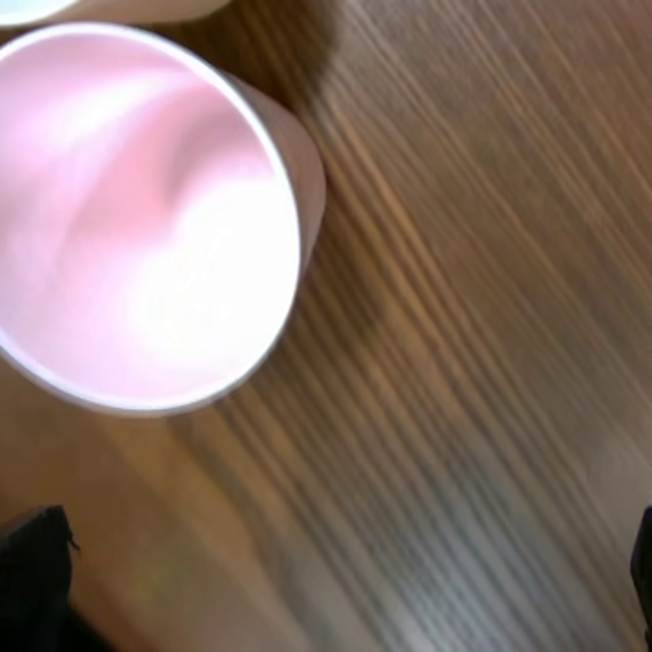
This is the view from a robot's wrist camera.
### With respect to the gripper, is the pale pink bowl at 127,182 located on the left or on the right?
Left.

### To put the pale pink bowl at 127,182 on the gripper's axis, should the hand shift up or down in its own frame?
Up.

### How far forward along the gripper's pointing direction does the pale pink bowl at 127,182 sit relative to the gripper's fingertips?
Approximately 4.3 inches.

